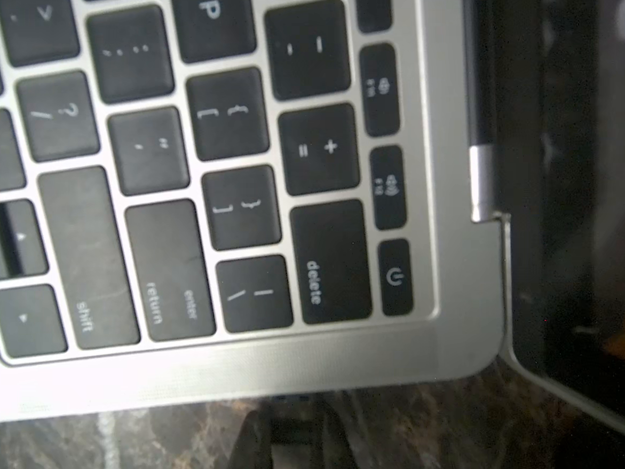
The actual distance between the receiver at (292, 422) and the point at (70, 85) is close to nine centimetres.
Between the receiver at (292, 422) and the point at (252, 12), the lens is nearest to the point at (252, 12).
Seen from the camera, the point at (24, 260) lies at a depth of eight centimetres.
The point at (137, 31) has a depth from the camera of seven centimetres.
